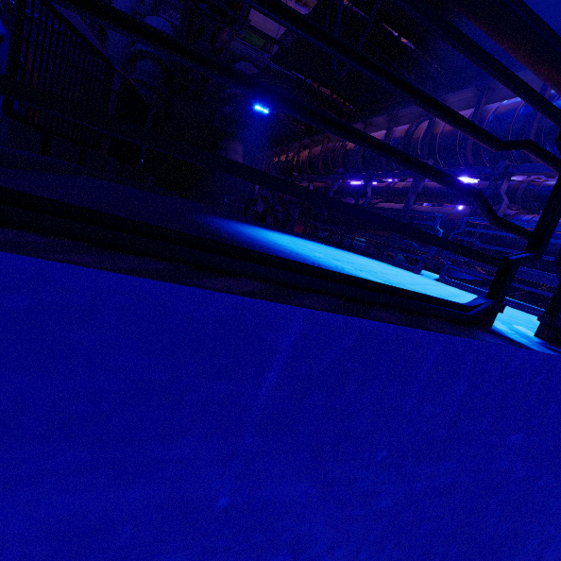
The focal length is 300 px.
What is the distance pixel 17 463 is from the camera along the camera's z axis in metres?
0.73

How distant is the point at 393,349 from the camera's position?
1.07 metres

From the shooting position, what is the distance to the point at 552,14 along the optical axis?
592 centimetres

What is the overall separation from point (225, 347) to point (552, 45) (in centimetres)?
173

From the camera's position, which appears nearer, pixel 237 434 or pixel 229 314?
pixel 229 314

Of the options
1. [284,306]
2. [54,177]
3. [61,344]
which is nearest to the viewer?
[61,344]

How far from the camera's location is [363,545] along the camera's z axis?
4.45ft

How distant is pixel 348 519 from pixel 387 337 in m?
0.83

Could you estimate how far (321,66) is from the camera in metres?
10.3

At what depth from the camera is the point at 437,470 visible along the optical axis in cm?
139

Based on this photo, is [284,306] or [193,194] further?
[193,194]

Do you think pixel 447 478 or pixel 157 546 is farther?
pixel 447 478

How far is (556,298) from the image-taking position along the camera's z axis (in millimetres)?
1883

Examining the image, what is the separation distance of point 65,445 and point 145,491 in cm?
28

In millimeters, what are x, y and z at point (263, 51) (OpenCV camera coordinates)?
(-1779, -24265, 31812)

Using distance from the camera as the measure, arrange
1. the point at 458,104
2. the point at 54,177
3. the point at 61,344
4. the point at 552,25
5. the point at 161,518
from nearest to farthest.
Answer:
1. the point at 61,344
2. the point at 161,518
3. the point at 54,177
4. the point at 552,25
5. the point at 458,104

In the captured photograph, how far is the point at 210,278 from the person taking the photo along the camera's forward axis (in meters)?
0.90

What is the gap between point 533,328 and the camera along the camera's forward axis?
2429 mm

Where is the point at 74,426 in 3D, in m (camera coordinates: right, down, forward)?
(-0.52, 0.37, 0.75)

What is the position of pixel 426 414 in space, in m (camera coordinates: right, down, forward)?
(0.59, 0.54, 1.24)

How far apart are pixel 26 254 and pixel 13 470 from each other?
1.78 feet

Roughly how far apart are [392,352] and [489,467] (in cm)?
107

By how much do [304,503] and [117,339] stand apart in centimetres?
94
